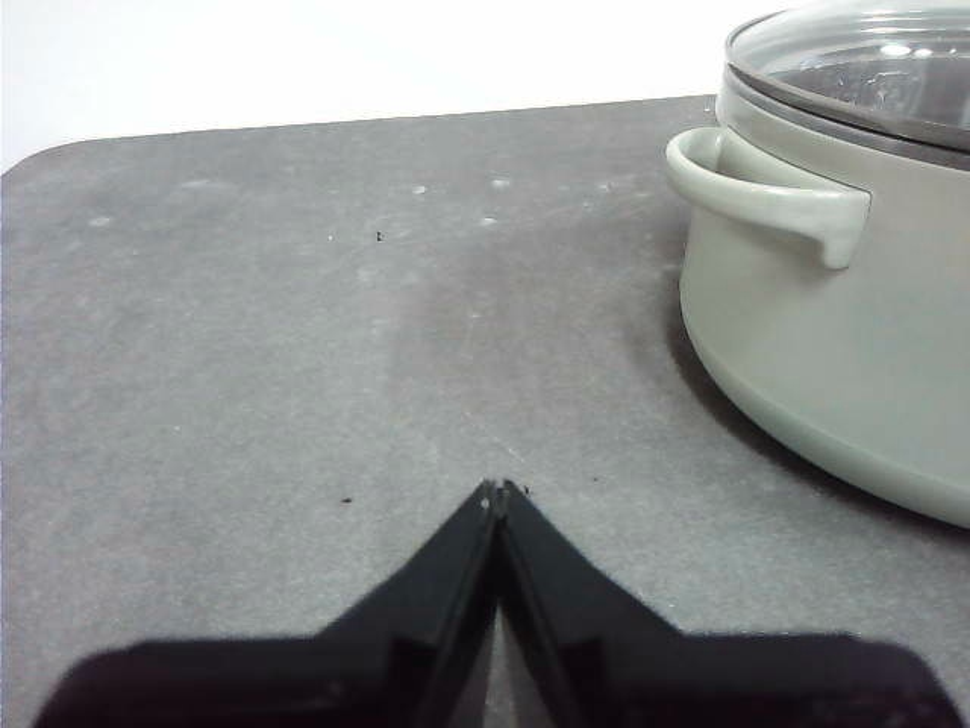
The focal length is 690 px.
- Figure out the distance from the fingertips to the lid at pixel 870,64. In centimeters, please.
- 31.1 cm from the fingertips.
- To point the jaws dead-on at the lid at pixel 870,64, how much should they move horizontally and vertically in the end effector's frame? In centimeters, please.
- You'd move 17.6 cm right and 9.0 cm up.
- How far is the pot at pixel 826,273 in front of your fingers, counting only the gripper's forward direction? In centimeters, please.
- 9.8 cm.
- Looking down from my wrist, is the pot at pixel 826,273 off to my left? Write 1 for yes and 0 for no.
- 0
